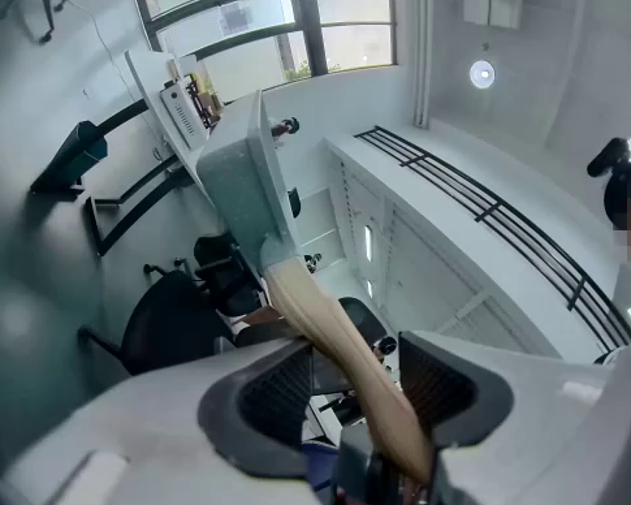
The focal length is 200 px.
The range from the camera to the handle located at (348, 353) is 0.176 m.
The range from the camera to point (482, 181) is 2.231 m.
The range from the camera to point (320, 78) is 2.822 m.
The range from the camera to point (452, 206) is 2.047 m.
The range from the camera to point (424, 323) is 3.767 m.
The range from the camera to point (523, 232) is 1.603 m.
